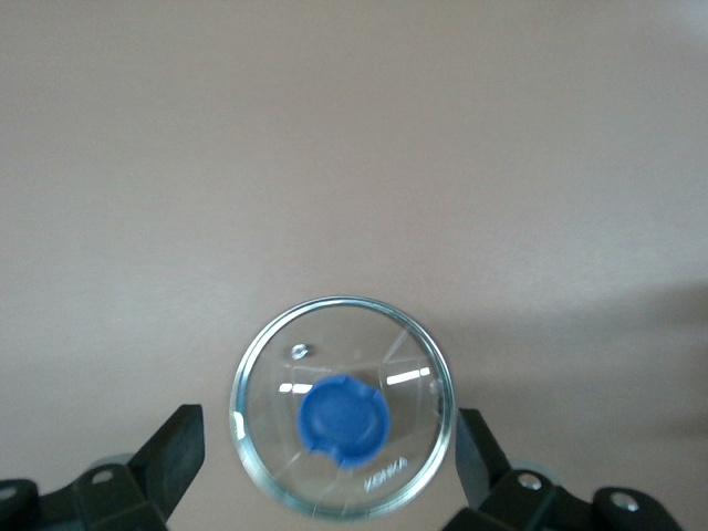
Estimate the camera's range to the spot at pixel (73, 236). [cm] -> 34.8cm.
The spot at pixel (470, 145) closer than the spot at pixel (632, 505)? -> No.
At what distance from the camera does the spot at pixel (277, 44) appear? [cm] -> 37.3cm.
